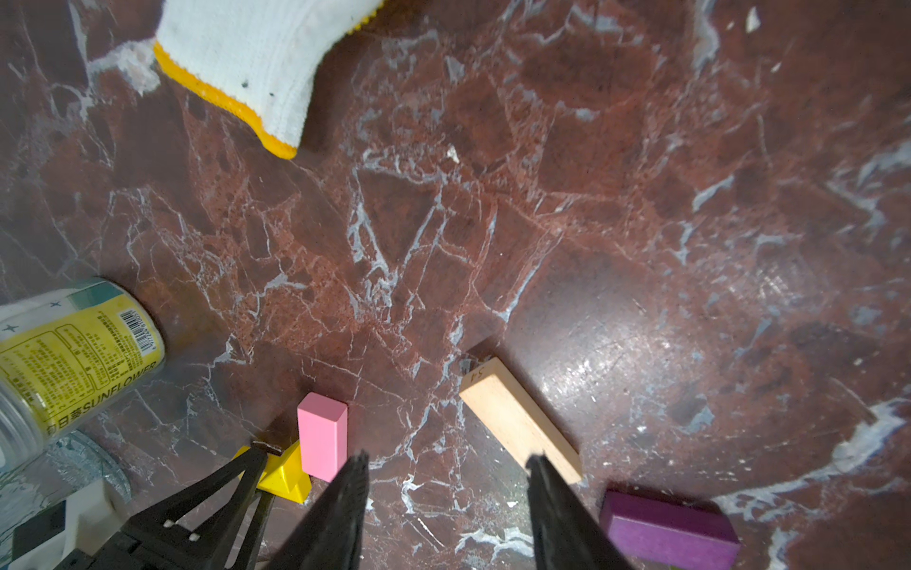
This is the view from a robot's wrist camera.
- Roughly where is the white glove relative to the camera, in meters? Use x right, y down, z forward for the axes and give x, y, z.
= (-0.079, -0.085, 0.132)
